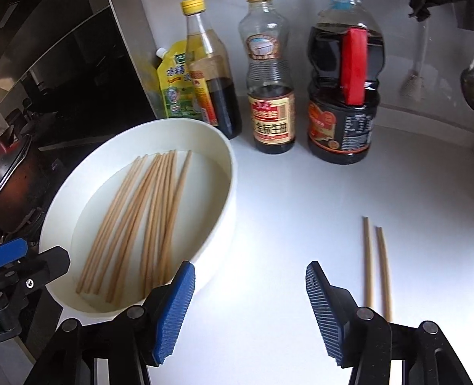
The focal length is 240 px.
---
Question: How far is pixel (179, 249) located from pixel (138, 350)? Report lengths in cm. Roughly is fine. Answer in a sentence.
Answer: A straight line from pixel (179, 249) to pixel (138, 350) would be 20 centimeters long.

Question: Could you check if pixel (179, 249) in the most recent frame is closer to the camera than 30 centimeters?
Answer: Yes.

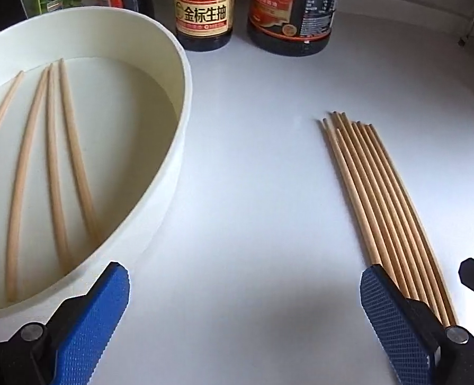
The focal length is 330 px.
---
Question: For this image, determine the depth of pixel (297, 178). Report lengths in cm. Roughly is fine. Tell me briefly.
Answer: Measured from the camera, pixel (297, 178) is 26 centimeters away.

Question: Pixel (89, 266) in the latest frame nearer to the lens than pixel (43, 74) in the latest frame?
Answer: Yes.

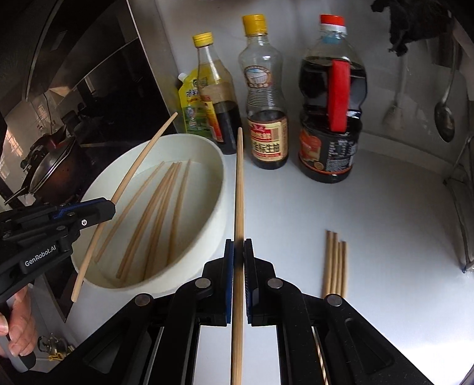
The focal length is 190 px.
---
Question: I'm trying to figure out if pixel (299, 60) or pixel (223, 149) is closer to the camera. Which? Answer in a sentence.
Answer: Of pixel (299, 60) and pixel (223, 149), nearest the camera position is pixel (299, 60).

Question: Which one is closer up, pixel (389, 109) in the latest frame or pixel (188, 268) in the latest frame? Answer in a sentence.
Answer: In the comparison between pixel (389, 109) in the latest frame and pixel (188, 268) in the latest frame, the closer to the camera is pixel (188, 268) in the latest frame.

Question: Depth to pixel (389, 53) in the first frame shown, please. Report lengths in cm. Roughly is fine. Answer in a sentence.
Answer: The image puts pixel (389, 53) in the first frame shown at a depth of 28 centimeters.

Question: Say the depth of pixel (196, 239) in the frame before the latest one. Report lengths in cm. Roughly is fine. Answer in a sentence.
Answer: Relative to the camera, pixel (196, 239) in the frame before the latest one sits at a depth of 23 centimeters.

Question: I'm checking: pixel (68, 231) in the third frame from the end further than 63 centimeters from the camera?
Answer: No.

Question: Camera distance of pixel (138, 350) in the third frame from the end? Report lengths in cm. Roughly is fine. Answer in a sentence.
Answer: Pixel (138, 350) in the third frame from the end appears at a camera distance of 6 centimeters.

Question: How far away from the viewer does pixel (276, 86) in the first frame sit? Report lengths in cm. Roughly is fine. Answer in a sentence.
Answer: Seen from the camera, pixel (276, 86) in the first frame lies at a depth of 28 centimeters.

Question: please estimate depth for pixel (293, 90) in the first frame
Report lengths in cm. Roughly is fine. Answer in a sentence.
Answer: Relative to the camera, pixel (293, 90) in the first frame sits at a depth of 29 centimeters.

